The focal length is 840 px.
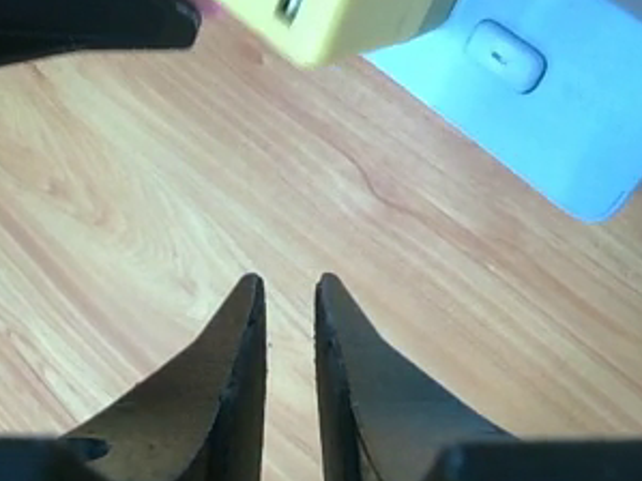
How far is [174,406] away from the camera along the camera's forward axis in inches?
3.48

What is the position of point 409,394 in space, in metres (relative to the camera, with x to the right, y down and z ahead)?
(0.010, 0.017, 0.094)

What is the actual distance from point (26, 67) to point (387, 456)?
288 millimetres

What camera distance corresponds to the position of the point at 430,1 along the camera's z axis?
0.542ft

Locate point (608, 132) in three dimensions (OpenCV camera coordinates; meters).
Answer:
(0.057, -0.022, 0.164)

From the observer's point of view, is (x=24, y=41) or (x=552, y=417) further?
(x=552, y=417)

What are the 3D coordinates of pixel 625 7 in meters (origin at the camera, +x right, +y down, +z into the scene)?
(0.058, -0.045, 0.157)

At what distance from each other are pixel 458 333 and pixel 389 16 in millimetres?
110

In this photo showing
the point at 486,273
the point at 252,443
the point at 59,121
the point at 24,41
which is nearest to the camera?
the point at 252,443

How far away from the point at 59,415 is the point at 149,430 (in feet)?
1.016

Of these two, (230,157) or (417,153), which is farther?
(230,157)

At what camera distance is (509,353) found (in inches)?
9.09

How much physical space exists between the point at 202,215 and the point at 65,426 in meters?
0.143

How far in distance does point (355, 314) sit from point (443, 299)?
118 millimetres

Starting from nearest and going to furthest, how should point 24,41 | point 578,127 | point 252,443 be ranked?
point 252,443 < point 578,127 < point 24,41

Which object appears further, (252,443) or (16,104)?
(16,104)

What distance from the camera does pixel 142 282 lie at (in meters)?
0.312

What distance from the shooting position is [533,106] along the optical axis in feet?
0.565

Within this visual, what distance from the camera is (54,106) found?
31.5 centimetres

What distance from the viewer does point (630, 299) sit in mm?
207

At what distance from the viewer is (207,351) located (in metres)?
0.108

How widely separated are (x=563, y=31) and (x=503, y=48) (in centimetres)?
1.2

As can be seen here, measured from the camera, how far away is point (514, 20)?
0.556ft
